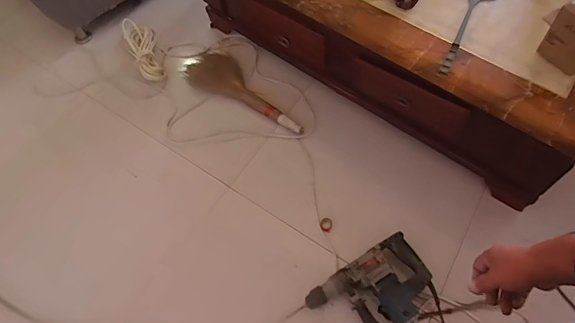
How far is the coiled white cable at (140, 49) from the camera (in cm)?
177.7
